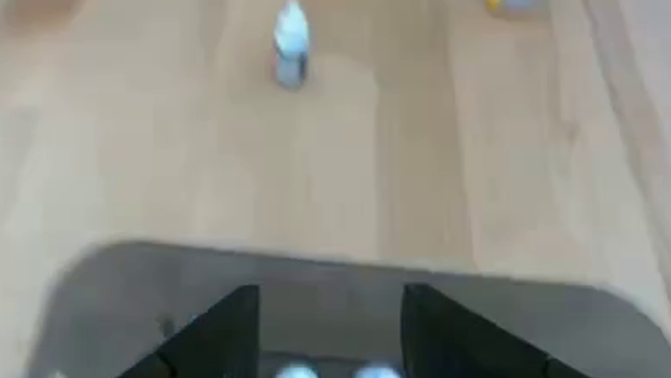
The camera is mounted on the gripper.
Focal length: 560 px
> Find the distance between the spot at pixel (582, 126) and the camera. Answer in meters. Format: JSON
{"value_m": 0.348}
> Guess how far the spot at pixel (196, 296) is from the lens. Answer in meters. Format: JSON
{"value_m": 0.208}
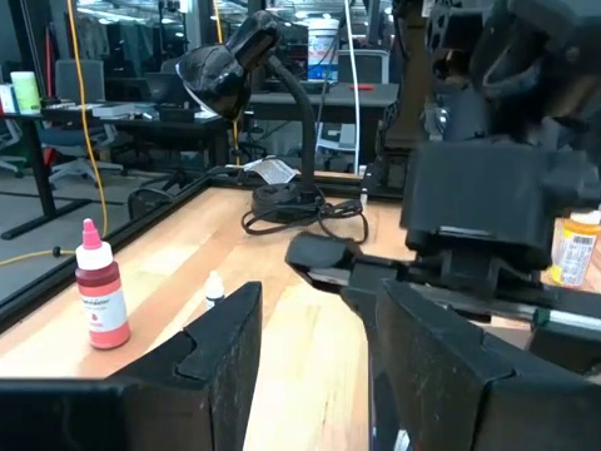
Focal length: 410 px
> Find the distance between the spot at pixel (462, 336) and the camera. Answer in meters. Format: JSON
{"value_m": 0.074}
> Guess how far the spot at pixel (231, 85) is from the lens. Answer in meters. Format: JSON
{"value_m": 0.619}
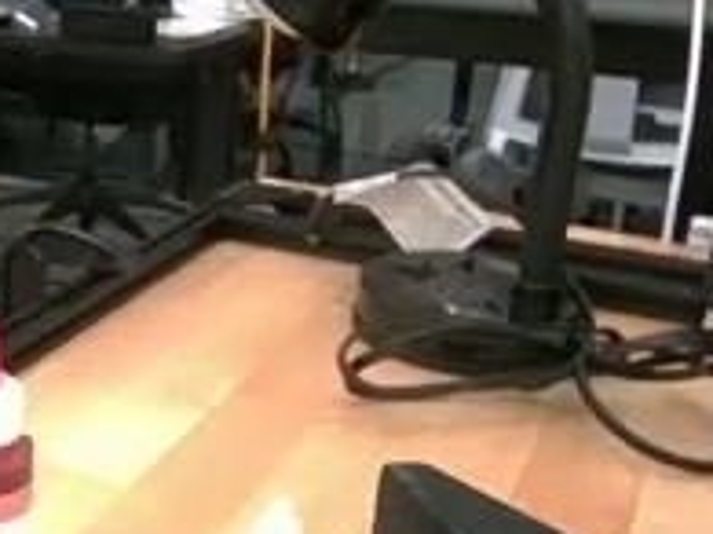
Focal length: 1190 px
> Find the distance between the spot at pixel (711, 71) and the camera. Answer in meters. Format: JSON
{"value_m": 1.043}
> Guess how far the spot at pixel (659, 488) is from the lens. Answer in meters. Format: JSON
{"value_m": 0.558}
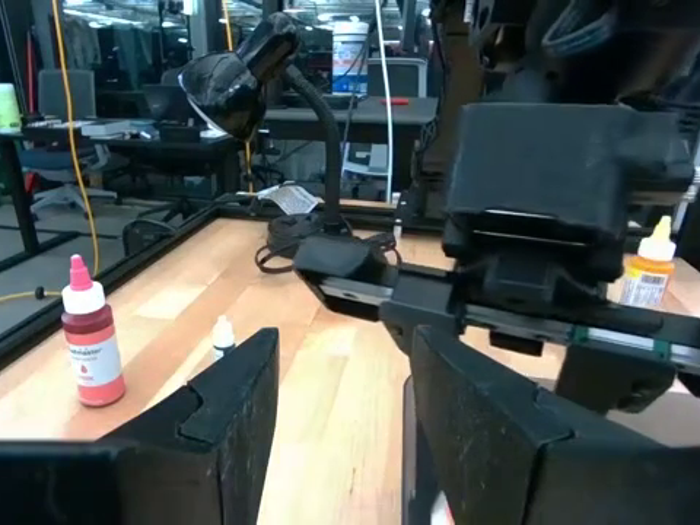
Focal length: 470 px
> Find the distance between the spot at pixel (286, 115) and the camera. Answer in meters. Format: JSON
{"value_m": 1.097}
> Guess how far the spot at pixel (295, 139) is from the lens. Answer in meters. Format: JSON
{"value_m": 1.102}
